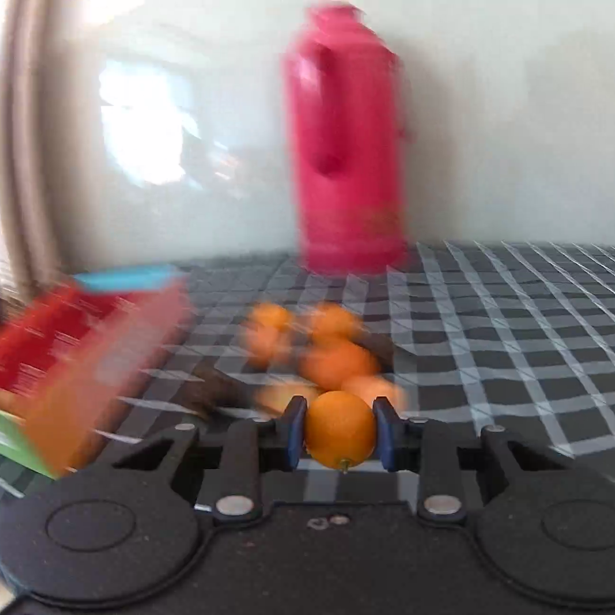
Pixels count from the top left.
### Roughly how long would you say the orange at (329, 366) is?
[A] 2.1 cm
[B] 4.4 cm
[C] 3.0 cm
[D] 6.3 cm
B

